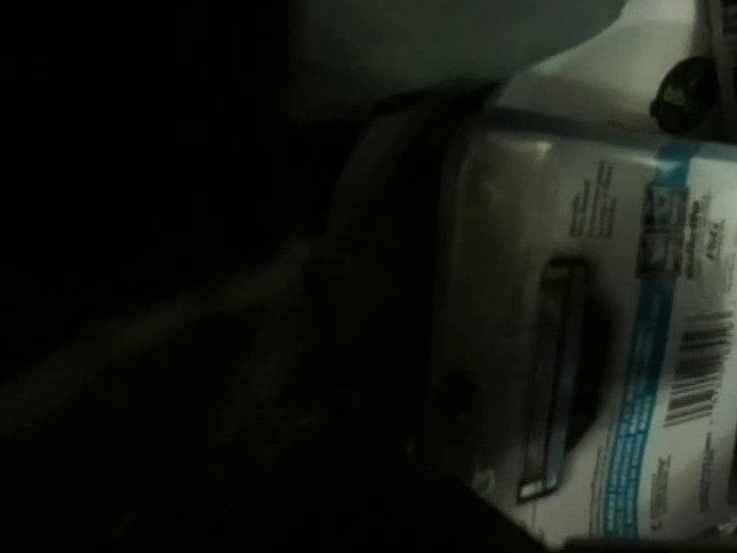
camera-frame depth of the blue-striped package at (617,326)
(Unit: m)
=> 0.158
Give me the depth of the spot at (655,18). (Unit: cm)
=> 18.8
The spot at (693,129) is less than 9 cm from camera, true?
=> No
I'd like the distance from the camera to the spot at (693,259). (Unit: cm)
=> 16.1
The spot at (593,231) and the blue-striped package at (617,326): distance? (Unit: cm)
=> 2.4
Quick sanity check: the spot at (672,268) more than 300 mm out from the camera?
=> No
